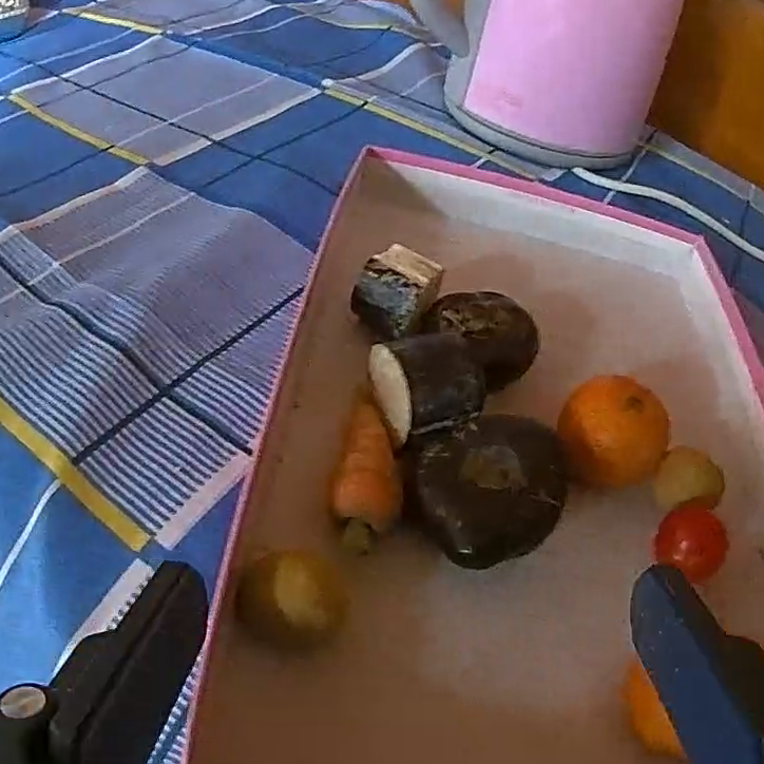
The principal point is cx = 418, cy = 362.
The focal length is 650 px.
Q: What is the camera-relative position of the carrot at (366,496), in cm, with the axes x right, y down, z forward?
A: (-1.3, 3.0, 17.8)
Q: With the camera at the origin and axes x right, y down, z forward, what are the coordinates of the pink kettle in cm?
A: (8.7, -21.2, 34.5)
